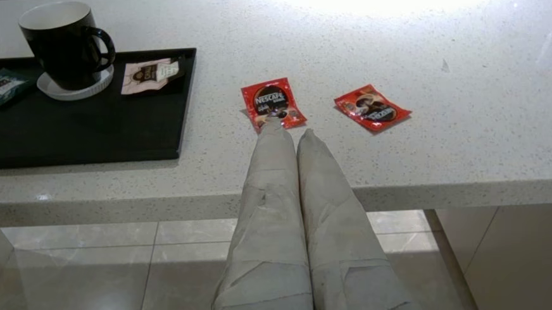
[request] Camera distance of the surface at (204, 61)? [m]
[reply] Depth: 0.636 meters.
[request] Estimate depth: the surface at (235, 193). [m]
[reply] I'd estimate 0.420 meters.
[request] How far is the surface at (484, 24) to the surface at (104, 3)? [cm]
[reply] 71.5 centimeters or so.
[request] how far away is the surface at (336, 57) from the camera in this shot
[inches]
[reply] It's 25.0 inches away.
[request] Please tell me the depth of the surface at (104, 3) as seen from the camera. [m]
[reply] 0.831 meters or so.
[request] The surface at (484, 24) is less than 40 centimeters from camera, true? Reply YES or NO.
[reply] NO
